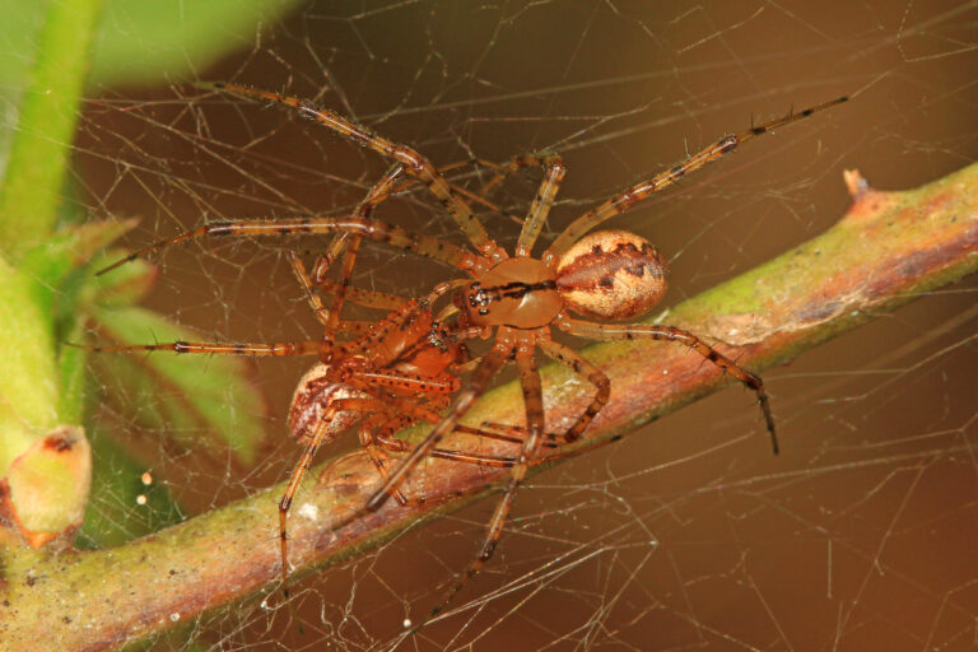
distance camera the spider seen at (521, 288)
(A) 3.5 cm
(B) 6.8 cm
A
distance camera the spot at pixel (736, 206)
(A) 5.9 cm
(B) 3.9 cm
B
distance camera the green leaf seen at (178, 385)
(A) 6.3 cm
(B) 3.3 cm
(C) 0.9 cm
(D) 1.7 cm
B
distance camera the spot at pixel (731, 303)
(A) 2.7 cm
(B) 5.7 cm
A
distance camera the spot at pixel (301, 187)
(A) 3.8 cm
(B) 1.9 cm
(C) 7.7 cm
A
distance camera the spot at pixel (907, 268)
2.6 cm.
